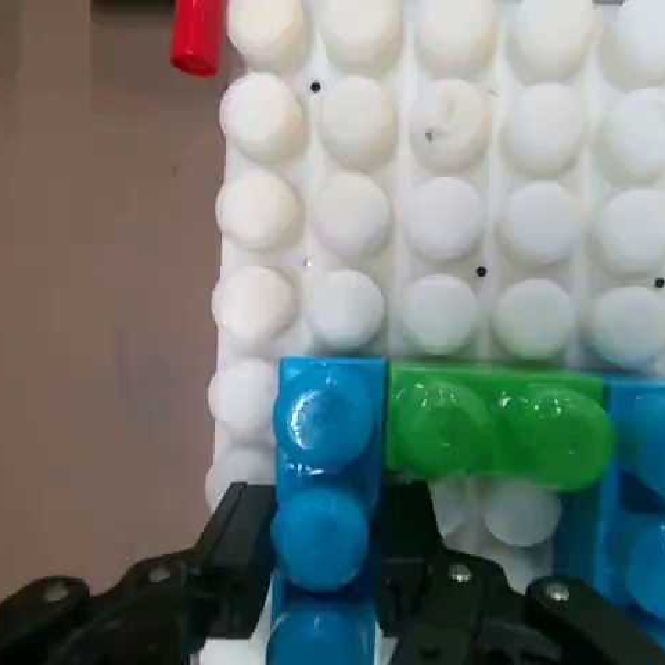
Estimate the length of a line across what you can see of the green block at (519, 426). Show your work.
True size ≈ 6.0 cm
Endpoints: (385, 415), (614, 435)
Size in the image = √((614 − 385)² + (435 − 415)²) = 230 px
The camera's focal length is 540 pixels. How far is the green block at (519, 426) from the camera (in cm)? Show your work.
Distance = focal length × true size ÷ size in the image = 540 × 6.0 ÷ 230 = 14.1 cm
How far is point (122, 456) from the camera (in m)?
0.224
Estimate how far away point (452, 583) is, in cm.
9.8
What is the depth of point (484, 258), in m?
0.181
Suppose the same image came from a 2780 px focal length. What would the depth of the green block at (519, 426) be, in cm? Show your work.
Distance = focal length × true size ÷ size in the image = 2780 × 6.0 ÷ 230 = 72.5 cm
